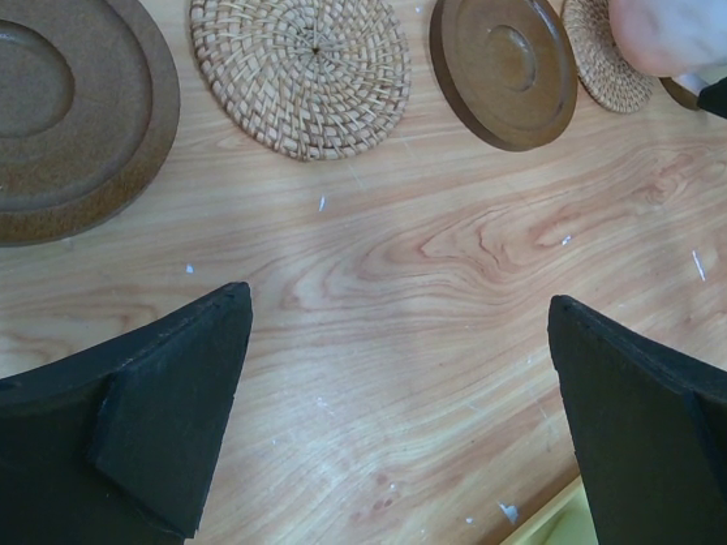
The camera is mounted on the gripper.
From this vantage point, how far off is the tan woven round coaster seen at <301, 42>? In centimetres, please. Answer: The camera is 23.1 cm from the tan woven round coaster seen at <301, 42>.
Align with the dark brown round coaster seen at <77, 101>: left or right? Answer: I'm going with left.
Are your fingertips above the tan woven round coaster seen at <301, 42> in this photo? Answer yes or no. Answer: No.
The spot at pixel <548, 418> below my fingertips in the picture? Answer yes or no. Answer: Yes.
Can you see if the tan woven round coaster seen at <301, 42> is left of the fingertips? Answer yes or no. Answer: Yes
